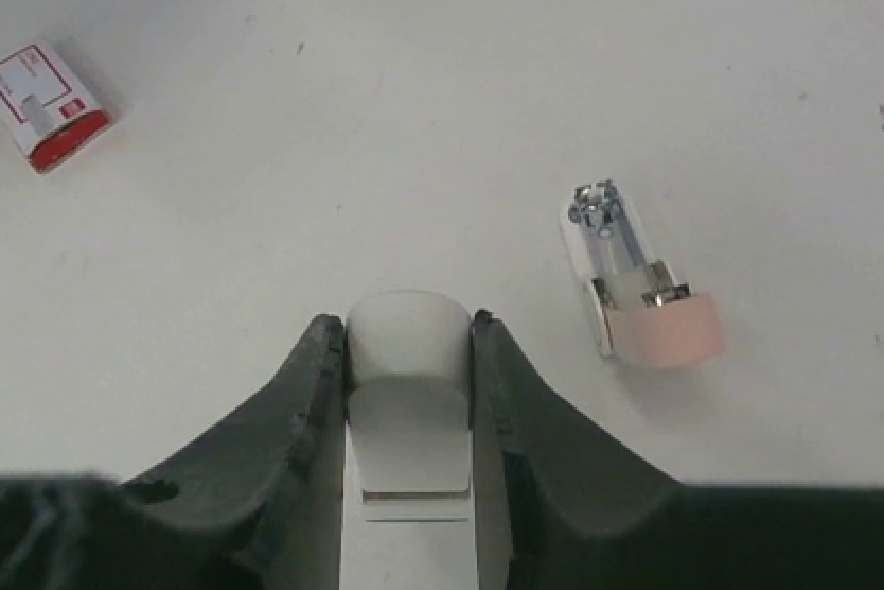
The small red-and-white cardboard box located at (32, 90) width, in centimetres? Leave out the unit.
3.7

